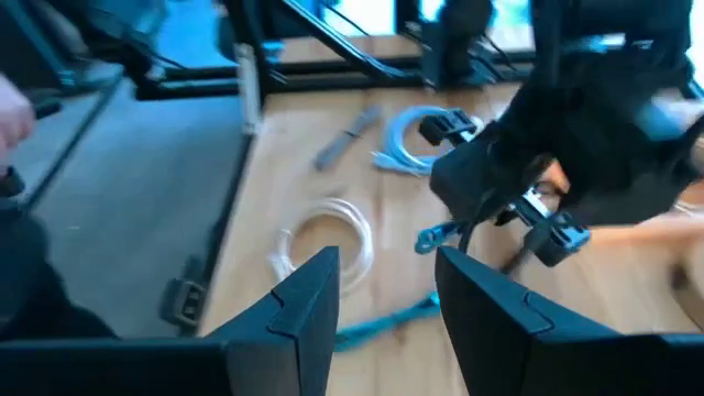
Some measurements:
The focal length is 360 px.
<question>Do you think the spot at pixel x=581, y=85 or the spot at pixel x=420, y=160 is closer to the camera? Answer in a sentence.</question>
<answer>In this photo, of the spot at pixel x=581, y=85 and the spot at pixel x=420, y=160, the one closer to the camera is the spot at pixel x=581, y=85.</answer>
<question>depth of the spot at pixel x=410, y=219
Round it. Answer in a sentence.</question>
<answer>Along the camera's viewing axis, the spot at pixel x=410, y=219 is 51 centimeters out.</answer>
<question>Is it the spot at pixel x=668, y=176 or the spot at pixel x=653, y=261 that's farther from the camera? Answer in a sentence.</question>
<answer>Of the pair the spot at pixel x=668, y=176 and the spot at pixel x=653, y=261, the one farther out is the spot at pixel x=653, y=261.</answer>
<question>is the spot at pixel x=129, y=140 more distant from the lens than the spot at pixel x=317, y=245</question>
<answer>Yes.</answer>
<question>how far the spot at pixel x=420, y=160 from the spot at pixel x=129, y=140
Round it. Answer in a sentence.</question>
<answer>The 3D distance between the spot at pixel x=420, y=160 and the spot at pixel x=129, y=140 comes to 211 centimeters.</answer>
